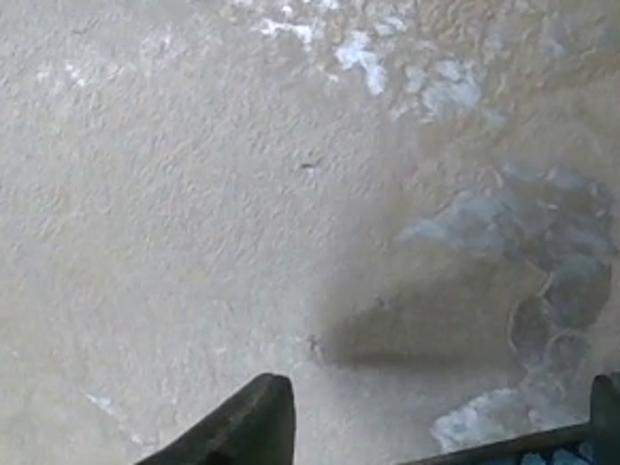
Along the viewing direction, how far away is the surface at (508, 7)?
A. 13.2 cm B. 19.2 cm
A.
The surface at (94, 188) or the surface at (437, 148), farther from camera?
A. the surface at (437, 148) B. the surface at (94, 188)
B.
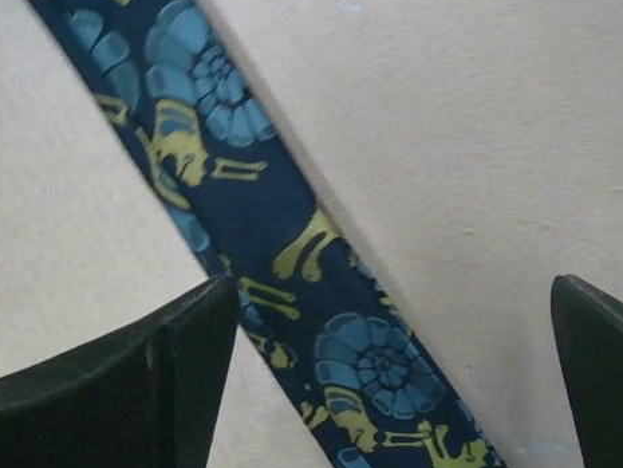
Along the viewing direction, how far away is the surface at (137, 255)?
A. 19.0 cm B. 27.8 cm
A.
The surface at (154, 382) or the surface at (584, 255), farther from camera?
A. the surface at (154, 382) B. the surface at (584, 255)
B.
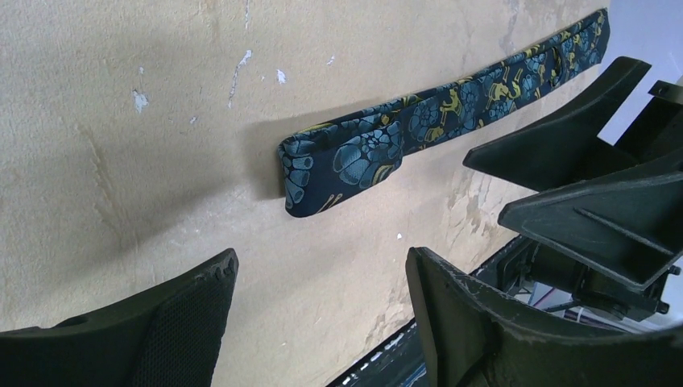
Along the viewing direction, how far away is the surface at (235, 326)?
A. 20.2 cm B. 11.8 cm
A.
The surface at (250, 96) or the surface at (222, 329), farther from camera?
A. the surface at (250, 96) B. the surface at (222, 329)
A.
